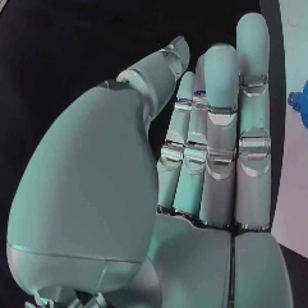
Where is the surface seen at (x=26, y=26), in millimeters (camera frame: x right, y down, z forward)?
(-814, -619, 783)

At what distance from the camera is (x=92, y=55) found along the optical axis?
67.8cm

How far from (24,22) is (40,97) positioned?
0.56m

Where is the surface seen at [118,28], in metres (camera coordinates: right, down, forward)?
(-0.155, -0.439, 0.672)

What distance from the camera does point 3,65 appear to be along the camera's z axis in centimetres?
76.9

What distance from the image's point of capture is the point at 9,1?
0.88 meters

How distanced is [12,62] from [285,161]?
49.39 inches

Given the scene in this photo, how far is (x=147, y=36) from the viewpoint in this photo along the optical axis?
649 mm

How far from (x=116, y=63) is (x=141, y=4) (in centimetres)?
26.5

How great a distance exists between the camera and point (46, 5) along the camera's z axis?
0.77 meters

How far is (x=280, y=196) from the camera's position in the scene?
232mm

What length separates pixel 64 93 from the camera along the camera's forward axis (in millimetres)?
679

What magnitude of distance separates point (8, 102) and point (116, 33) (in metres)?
0.67

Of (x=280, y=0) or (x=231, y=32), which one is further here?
(x=231, y=32)

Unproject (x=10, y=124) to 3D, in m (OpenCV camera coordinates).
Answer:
(-0.732, -0.089, 0.703)

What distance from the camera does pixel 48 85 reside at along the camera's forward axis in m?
0.70

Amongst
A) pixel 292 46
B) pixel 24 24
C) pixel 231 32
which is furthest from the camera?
pixel 24 24

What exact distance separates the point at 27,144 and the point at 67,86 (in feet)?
0.97

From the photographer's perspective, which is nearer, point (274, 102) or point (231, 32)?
point (274, 102)

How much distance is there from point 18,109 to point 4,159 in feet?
0.73

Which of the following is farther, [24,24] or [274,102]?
[24,24]

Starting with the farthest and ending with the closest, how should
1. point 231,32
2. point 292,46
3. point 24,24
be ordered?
point 24,24 → point 231,32 → point 292,46

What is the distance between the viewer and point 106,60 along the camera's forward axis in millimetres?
666
